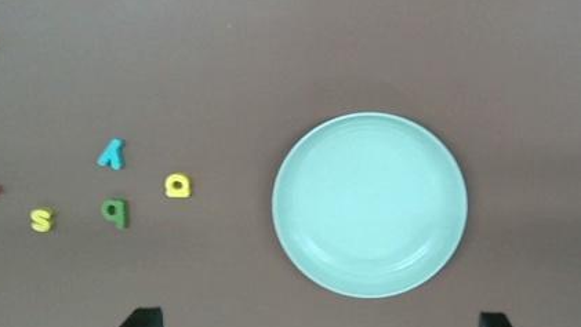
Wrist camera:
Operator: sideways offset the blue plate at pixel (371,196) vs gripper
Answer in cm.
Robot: Right by 2.6 cm.
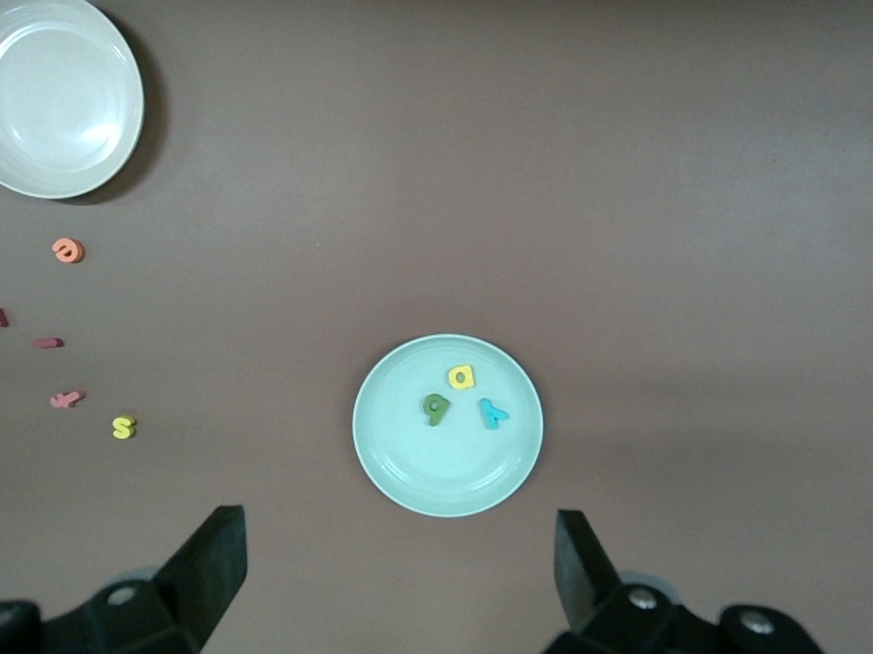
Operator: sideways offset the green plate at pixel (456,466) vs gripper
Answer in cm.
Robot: Right by 3.2 cm.
